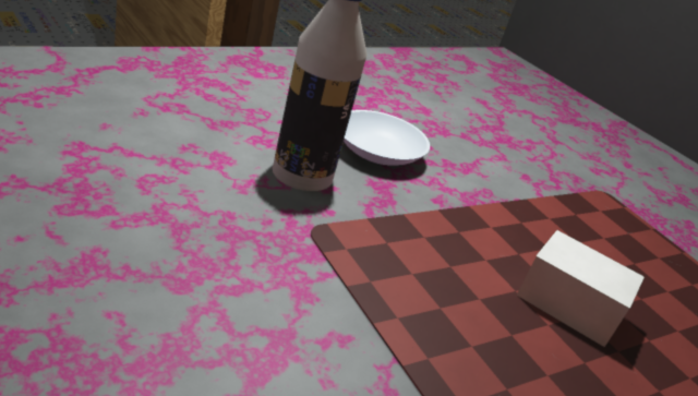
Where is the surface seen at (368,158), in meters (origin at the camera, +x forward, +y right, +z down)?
(0.688, 0.021, -0.042)

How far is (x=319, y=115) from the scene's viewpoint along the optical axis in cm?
58.2

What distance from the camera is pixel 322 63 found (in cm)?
55.7

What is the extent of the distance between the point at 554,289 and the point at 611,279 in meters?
0.05

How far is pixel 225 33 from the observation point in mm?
2090

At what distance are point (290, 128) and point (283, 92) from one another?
0.22 meters

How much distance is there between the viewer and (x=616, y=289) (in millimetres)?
526

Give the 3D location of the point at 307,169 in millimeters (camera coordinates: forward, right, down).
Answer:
(613, -40, -27)

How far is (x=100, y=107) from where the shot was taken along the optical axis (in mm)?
664

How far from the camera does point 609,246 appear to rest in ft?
2.22

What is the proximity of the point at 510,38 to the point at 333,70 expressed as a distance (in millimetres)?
738

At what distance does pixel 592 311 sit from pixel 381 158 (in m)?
0.26

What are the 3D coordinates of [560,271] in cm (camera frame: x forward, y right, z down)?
(53.2, 17.7, 6.1)

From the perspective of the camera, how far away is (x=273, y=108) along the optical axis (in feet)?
2.49

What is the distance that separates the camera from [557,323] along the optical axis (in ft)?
1.78

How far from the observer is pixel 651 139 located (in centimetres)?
99.3
